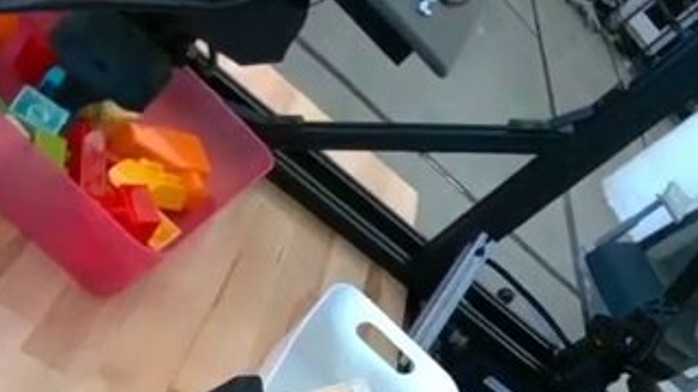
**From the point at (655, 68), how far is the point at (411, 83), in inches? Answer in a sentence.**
The direct distance between the point at (655, 68) and the point at (411, 83) works out to 108.0 in.

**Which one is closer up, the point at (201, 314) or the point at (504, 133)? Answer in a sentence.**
When the point at (201, 314) and the point at (504, 133) are compared by distance to the camera, the closer is the point at (201, 314).

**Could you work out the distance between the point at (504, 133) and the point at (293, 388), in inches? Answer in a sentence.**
Taking depth into account, the point at (504, 133) and the point at (293, 388) are 11.8 in apart.

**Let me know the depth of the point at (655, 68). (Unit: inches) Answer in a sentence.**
Along the camera's viewing axis, the point at (655, 68) is 23.0 in out.

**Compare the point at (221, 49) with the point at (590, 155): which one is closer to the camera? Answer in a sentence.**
Of the point at (221, 49) and the point at (590, 155), the shallower in depth is the point at (221, 49).

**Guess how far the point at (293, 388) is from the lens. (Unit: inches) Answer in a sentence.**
The z-distance from the camera to the point at (293, 388) is 19.7 in.

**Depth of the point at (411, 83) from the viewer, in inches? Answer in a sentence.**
By my estimate, the point at (411, 83) is 129.9 in from the camera.

